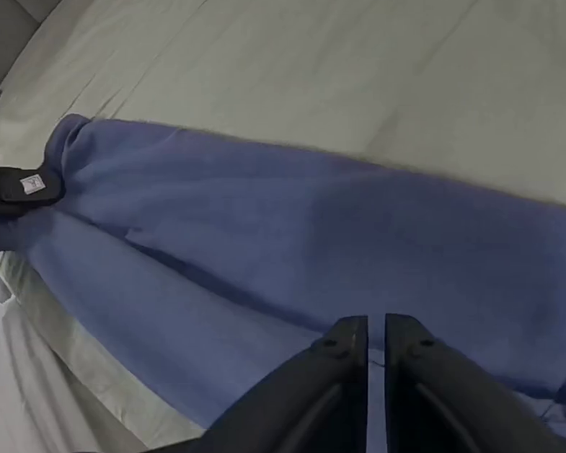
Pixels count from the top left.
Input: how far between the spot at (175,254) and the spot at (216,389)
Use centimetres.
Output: 8.6 centimeters.
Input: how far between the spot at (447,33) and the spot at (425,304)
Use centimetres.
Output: 16.7 centimeters.
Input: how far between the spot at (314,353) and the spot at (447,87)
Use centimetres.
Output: 17.8 centimeters.
